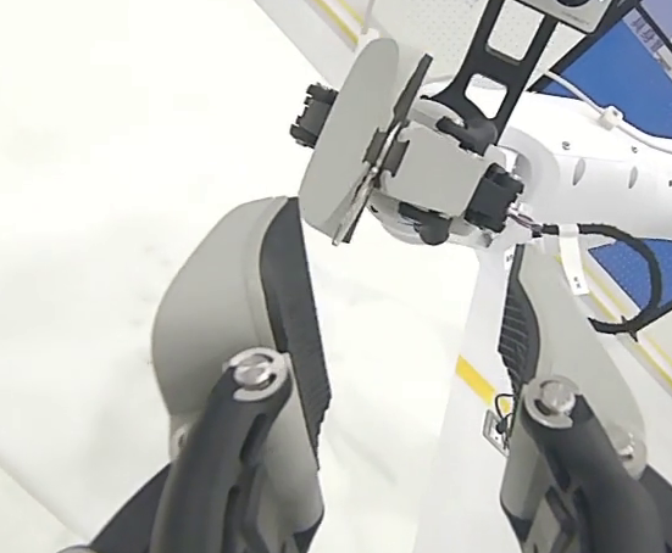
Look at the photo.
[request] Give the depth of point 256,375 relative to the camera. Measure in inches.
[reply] 3.5
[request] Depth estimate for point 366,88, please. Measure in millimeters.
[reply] 166
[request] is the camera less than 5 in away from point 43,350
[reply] No.
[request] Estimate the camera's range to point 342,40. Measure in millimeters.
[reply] 3024
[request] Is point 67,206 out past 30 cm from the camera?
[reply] Yes.
